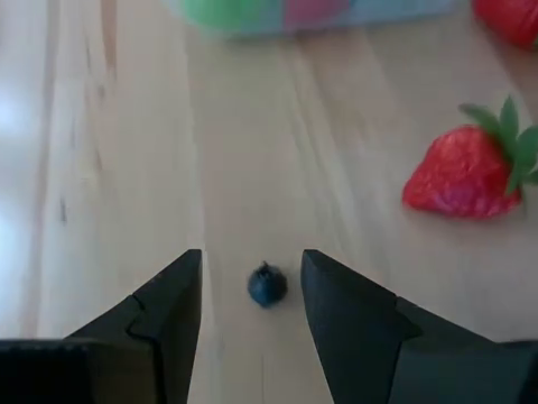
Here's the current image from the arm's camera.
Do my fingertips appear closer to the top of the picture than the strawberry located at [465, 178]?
No.
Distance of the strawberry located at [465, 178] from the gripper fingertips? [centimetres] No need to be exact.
The strawberry located at [465, 178] is 7 cm away.
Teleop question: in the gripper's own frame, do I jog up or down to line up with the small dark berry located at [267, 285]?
The gripper should go down.
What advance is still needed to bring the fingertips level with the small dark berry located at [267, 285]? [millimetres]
Approx. 22 mm.
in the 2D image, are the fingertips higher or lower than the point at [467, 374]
In the 2D image, the fingertips appear higher than the point at [467, 374].
